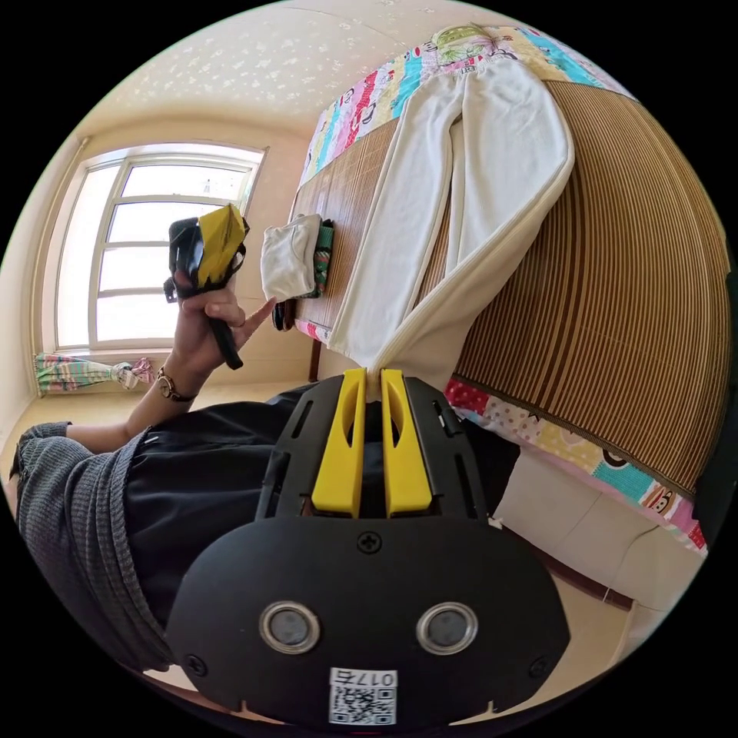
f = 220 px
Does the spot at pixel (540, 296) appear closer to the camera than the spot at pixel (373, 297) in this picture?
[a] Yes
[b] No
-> a
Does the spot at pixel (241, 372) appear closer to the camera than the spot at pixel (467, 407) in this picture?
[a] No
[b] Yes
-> a
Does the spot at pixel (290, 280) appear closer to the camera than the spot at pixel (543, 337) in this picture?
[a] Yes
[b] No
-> b
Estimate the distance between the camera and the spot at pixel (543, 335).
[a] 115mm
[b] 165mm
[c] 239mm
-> c
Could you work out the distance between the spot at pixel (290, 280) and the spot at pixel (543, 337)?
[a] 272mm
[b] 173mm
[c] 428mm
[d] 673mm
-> d
